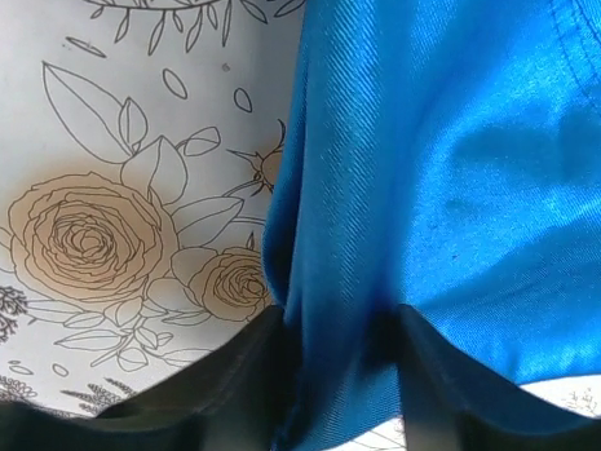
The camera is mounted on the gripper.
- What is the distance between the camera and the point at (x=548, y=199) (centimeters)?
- 14.1 cm
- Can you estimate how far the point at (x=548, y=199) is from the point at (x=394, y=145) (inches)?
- 2.3 in
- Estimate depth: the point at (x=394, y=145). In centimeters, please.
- 11.5 cm
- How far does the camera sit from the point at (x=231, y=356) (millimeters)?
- 102 mm
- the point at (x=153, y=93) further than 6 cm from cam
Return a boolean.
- True
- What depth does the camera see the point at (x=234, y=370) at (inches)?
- 3.7 in
